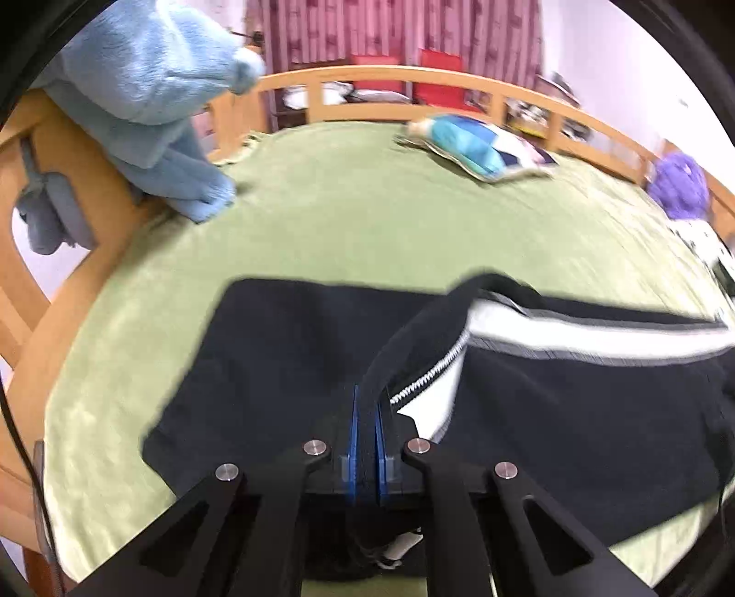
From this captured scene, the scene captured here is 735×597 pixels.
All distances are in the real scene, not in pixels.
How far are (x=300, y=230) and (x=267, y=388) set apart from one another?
9.75 inches

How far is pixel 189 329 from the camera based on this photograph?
9.99 inches

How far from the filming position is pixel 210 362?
0.682 ft

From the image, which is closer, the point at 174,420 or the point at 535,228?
the point at 174,420

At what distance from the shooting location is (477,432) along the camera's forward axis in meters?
0.171

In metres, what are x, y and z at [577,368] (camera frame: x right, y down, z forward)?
(0.192, 0.044, 0.198)

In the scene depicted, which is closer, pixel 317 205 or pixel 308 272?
pixel 308 272

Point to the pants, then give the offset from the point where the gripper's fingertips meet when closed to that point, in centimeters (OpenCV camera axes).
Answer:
(574, 404), offset (17.3, 3.5, 4.5)

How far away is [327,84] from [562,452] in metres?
2.110

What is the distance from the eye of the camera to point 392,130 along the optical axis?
75.7cm

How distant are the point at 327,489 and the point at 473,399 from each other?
0.153 m

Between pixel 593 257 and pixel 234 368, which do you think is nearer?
pixel 234 368

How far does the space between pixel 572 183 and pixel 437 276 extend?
0.725 meters

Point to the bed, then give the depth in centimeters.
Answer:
(368,221), 38.4 centimeters

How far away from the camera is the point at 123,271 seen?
320 mm

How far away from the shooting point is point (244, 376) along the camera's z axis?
0.199 metres

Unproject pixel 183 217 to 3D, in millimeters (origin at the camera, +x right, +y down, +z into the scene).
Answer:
(-334, -190, 424)

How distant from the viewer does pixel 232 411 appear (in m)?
0.178

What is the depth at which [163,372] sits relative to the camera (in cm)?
21.6
